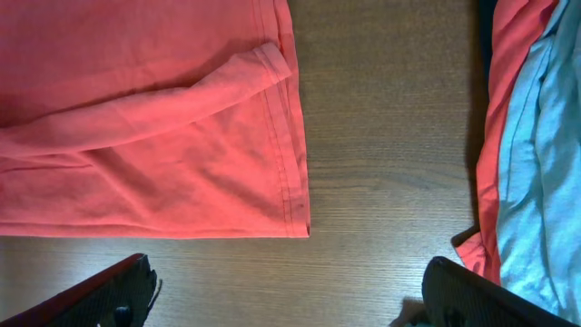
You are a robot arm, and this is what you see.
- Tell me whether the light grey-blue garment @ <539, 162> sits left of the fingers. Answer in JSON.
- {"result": false}
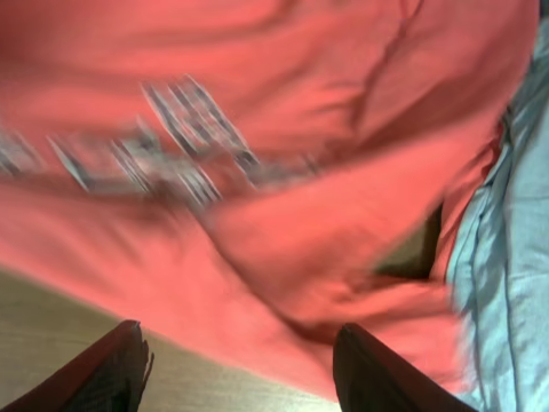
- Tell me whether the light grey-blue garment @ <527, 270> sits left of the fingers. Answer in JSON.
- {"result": false}
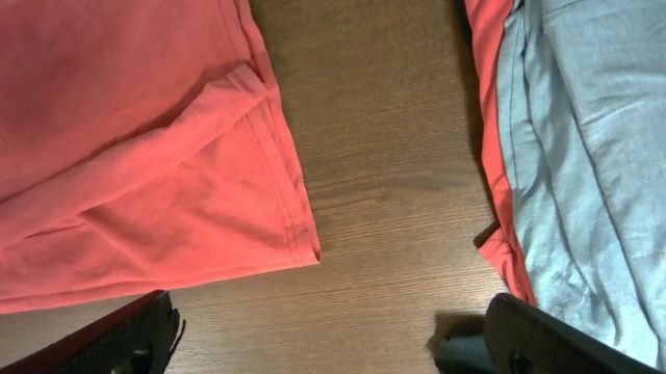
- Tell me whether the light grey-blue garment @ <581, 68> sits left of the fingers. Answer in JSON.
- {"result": false}
